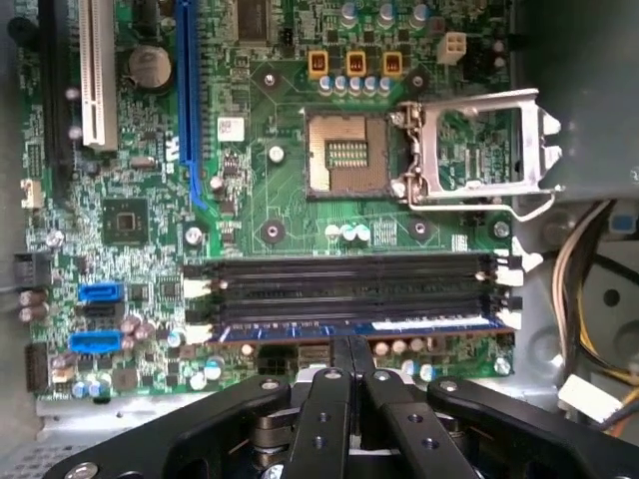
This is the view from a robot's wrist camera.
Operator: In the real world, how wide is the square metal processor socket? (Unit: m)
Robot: 0.040 m
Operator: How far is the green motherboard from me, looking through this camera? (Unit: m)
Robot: 0.193 m
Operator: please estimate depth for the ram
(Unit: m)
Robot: 0.186 m
